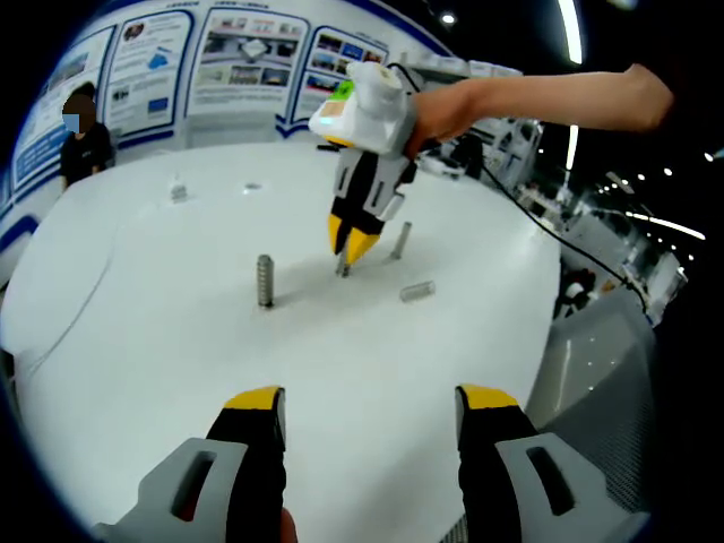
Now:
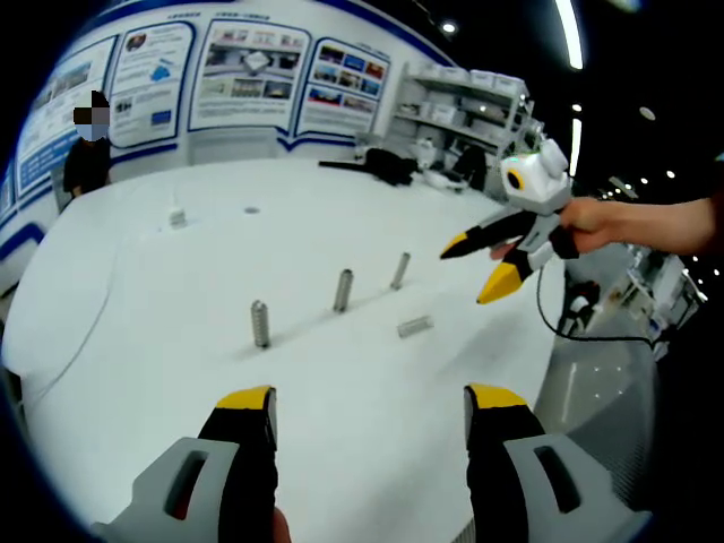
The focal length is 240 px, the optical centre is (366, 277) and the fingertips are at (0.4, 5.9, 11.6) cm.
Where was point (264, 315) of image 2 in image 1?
[269, 270]
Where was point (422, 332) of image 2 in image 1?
[425, 297]
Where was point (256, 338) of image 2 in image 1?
[260, 297]
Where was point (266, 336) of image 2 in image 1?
[270, 295]
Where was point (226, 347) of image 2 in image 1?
[229, 309]
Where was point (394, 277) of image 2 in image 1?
[395, 246]
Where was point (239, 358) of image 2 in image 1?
[241, 320]
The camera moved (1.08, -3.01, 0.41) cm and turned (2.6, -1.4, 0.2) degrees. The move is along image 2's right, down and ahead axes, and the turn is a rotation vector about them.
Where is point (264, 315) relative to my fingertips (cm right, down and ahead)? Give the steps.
Same point in image 1: (269, 270)
Lens distortion: too large to triangulate
Estimated depth ≈ 19.7 cm
Right of the camera ≈ -9.0 cm
Down from the camera ≈ 3.3 cm
Offset = (right, down, depth) - fingertips = (-9.0, 3.3, 19.7) - (0.4, 5.9, 11.6) = (-9.4, -2.6, 8.1) cm
If I closed now, would that point be between the fingertips? no
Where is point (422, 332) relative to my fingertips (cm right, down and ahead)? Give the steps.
Same point in image 1: (425, 297)
Lens distortion: too large to triangulate
Estimated depth ≈ 29.3 cm
Right of the camera ≈ 7.2 cm
Down from the camera ≈ 7.0 cm
Offset = (right, down, depth) - fingertips = (7.2, 7.0, 29.3) - (0.4, 5.9, 11.6) = (6.8, 1.1, 17.7) cm
If I closed now, would that point be between the fingertips? no
